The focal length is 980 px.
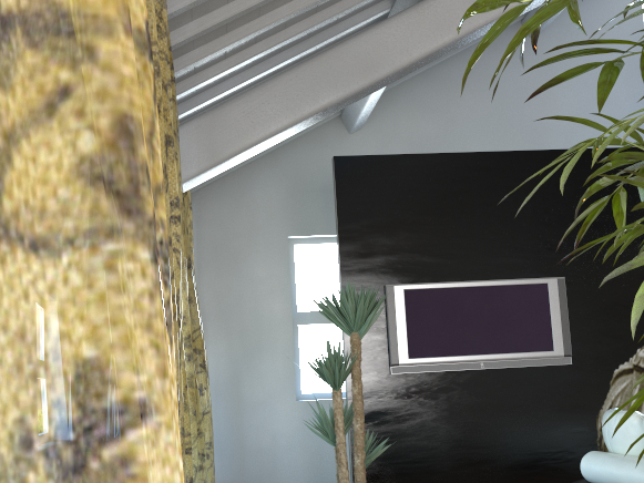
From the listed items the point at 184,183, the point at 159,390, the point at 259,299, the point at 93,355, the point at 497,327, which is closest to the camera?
the point at 184,183

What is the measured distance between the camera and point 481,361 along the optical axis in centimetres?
711

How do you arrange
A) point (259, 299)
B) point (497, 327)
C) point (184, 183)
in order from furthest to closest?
point (259, 299), point (497, 327), point (184, 183)

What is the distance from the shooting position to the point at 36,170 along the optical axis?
12717 mm

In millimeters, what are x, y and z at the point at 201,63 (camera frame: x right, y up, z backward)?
(-696, 1025, -5643)

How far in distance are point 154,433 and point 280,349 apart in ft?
12.1

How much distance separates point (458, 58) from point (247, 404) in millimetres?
3758

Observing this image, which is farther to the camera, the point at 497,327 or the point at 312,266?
the point at 312,266

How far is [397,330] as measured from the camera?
23.2ft

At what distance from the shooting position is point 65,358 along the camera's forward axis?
1325 centimetres

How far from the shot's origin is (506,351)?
23.4 feet

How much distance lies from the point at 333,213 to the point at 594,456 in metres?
5.30

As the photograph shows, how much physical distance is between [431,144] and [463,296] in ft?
7.65

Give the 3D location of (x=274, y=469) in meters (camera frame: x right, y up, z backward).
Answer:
(-0.41, -1.97, -8.52)

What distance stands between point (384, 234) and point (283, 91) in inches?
75.0

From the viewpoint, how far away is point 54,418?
11869 mm

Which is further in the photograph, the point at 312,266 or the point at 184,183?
the point at 312,266

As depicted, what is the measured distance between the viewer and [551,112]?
9276 mm

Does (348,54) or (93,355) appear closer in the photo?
(348,54)

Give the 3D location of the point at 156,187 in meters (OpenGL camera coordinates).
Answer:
(-1.69, 0.55, -10.03)

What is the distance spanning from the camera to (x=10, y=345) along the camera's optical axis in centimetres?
1140

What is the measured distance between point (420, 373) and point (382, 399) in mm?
330

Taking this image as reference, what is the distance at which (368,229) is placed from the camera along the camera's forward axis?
7202mm
